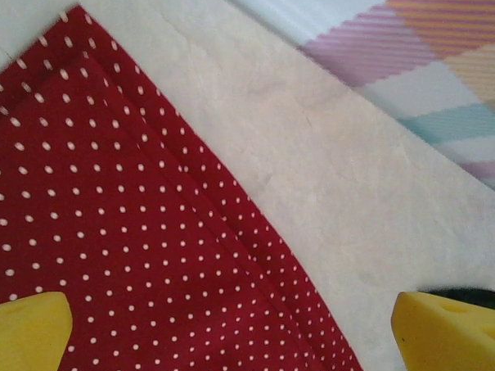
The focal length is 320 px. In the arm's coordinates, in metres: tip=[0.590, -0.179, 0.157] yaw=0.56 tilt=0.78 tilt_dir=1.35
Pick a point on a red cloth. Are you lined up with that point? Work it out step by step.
Red cloth: pixel (105, 205)
Spot straight below the gripper: (113, 258)
Error right in the picture ≈ -0.006 m
Error up in the picture ≈ 0.032 m
Picture right, in the arm's axes = (cos(yaw), sin(yaw)) = (cos(0.56), sin(0.56)) = (0.847, 0.531)
Picture up, in the arm's axes = (-sin(yaw), cos(yaw)) = (-0.531, 0.847)
Move = error right · picture right + error up · picture up = -0.006 · (0.847, 0.531) + 0.032 · (-0.531, 0.847) = (-0.022, 0.024) m
New position = tip + move = (0.590, -0.179) + (-0.022, 0.024) = (0.568, -0.155) m
Length of the move = √((-0.022)² + 0.024²) = 0.033 m
Lined up (within 0.02 m)? 0.033 ≥ 0.02, so no
